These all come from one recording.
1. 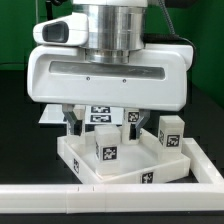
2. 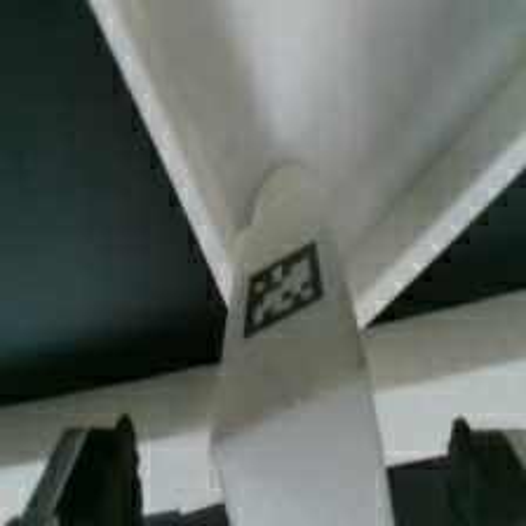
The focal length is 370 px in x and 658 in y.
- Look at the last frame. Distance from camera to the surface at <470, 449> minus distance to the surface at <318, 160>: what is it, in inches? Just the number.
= -3.2
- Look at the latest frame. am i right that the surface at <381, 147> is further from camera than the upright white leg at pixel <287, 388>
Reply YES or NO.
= YES
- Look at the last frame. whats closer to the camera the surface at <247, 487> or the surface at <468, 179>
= surface at <247, 487>
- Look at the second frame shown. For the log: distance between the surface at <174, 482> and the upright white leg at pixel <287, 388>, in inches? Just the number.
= 3.8
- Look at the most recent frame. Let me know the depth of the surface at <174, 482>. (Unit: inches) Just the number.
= 6.0
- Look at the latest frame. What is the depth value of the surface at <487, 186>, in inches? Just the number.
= 5.3
